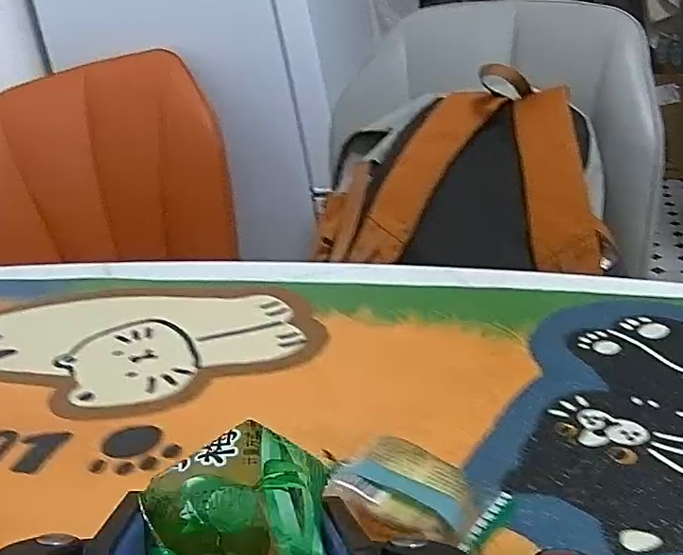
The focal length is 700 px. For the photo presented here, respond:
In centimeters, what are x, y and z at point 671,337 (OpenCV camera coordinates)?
(20.7, 3.3, 40.5)

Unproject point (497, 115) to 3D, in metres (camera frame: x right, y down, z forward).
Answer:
(0.188, -0.192, 0.807)

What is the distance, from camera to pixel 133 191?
1.147 meters

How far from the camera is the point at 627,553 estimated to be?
26.5 cm

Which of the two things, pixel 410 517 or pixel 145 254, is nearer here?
pixel 410 517

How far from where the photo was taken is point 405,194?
0.805 metres

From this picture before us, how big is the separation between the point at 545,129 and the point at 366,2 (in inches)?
32.40

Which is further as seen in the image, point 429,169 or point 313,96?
point 313,96

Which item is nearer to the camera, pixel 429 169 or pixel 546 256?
pixel 546 256

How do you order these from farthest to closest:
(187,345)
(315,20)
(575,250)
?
(315,20) → (575,250) → (187,345)

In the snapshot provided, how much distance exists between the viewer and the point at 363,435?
0.366m

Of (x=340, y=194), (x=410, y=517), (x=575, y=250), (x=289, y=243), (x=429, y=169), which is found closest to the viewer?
(x=410, y=517)

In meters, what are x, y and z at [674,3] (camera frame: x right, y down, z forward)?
(1.220, -0.986, 2.188)

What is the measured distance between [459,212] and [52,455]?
20.43 inches

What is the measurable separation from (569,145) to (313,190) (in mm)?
567

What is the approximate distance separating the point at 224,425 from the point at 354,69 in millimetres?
1041

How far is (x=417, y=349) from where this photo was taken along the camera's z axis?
435mm

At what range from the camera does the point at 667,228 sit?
7.410ft

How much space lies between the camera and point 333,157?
969mm

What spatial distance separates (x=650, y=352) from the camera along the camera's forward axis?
0.396m

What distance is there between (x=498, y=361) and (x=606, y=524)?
0.143m

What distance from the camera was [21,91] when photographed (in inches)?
44.83

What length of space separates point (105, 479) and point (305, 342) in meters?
0.163
